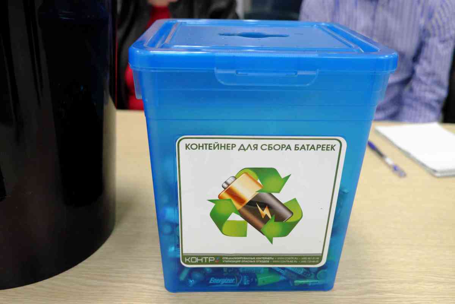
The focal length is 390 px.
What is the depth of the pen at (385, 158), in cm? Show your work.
Opposite edges: (367, 143), (404, 177)
Real size across the view ~ 9.2 cm
Apparent size = sqrt((404 - 367)**2 + (177 - 143)**2) = 50 px
Depth = focal length * real size / apparent size = 390 * 9.2 / 50 = 71.8 cm
